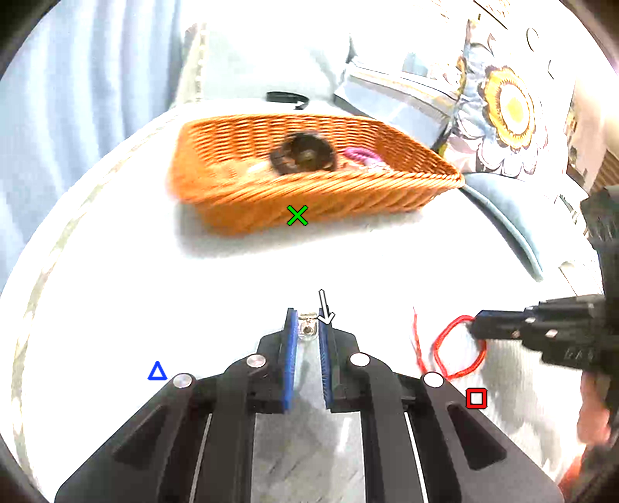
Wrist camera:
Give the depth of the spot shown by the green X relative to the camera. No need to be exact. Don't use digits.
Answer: one hundred eighty-five millimetres
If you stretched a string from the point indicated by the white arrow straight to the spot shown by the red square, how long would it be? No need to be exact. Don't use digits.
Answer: one hundred twenty-five millimetres
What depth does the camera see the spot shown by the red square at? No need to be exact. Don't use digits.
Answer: one hundred ten millimetres
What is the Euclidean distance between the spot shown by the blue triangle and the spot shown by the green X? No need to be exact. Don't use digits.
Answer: one hundred forty-eight millimetres
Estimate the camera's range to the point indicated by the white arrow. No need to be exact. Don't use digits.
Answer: one hundred three millimetres
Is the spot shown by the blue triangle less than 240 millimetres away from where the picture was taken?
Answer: yep
